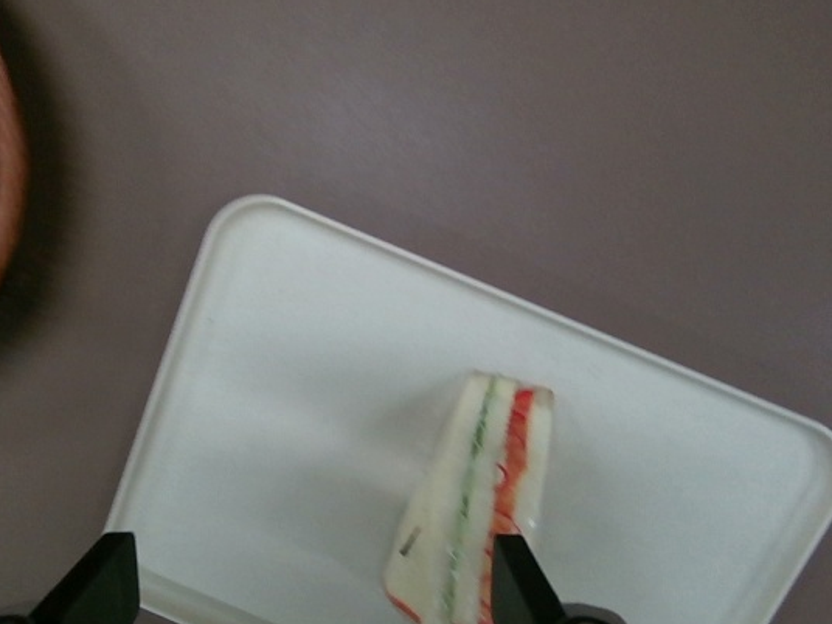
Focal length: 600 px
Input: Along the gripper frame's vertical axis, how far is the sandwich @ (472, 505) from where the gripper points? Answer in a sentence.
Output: In the end effector's frame, the vertical correction needed to align with the sandwich @ (472, 505) is 4.3 cm down.
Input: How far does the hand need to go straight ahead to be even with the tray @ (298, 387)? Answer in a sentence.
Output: Moving straight along its axis, the tool tip reaches the level of the tray @ (298, 387) after 19.1 cm.
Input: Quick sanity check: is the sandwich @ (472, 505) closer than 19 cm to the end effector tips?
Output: Yes
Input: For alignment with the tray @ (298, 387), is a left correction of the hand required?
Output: Yes
